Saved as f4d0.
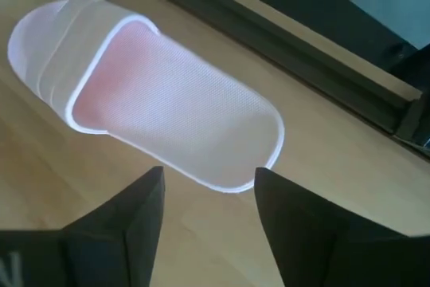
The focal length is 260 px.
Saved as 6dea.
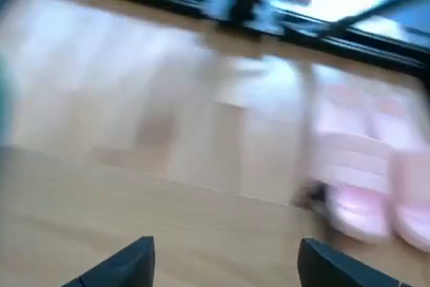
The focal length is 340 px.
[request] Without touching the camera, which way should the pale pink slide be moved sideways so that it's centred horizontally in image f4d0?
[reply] Right
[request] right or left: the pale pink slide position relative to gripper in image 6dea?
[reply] Right
